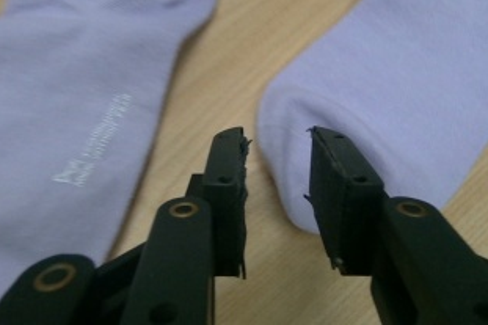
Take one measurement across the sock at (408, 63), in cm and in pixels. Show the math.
True size ~ 8.4 cm
Opposite edges: (354, 7), (486, 142)
Apparent size = sqrt((486 - 354)**2 + (142 - 7)**2) = 189 px
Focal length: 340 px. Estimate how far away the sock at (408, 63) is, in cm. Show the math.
Distance = focal length * true size / apparent size = 340 * 8.4 / 189 = 15.1 cm
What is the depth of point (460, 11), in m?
0.16
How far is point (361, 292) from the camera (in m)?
0.12
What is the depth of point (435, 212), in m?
0.07
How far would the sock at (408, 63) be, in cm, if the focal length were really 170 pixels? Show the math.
Distance = focal length * true size / apparent size = 170 * 8.4 / 189 = 7.6 cm
